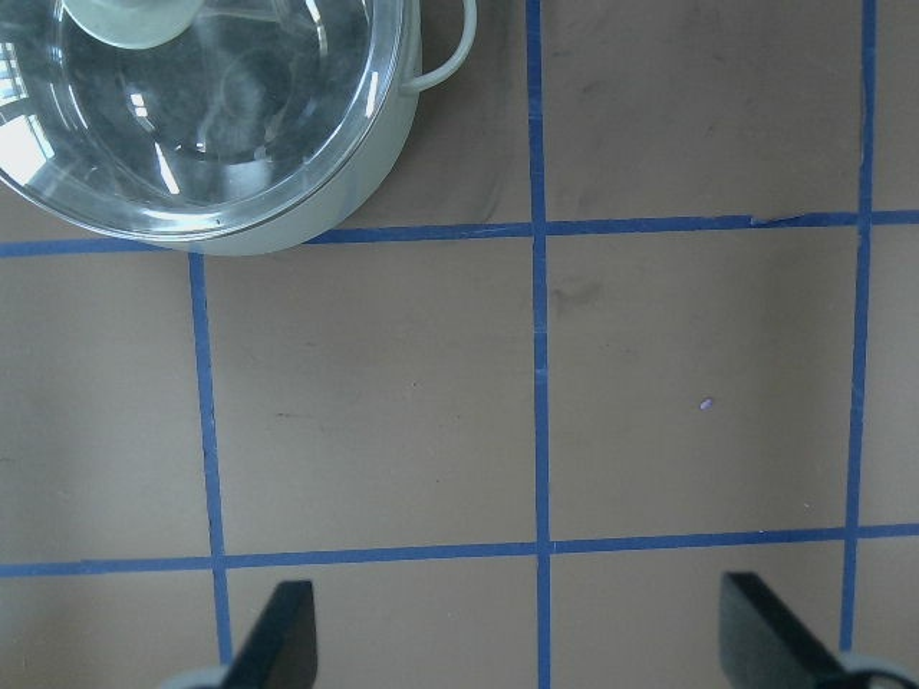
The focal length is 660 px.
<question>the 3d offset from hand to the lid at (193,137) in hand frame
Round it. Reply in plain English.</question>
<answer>In gripper coordinates, the offset from the fingertips to the lid at (193,137) is 18 cm left, 16 cm up and 27 cm forward.</answer>
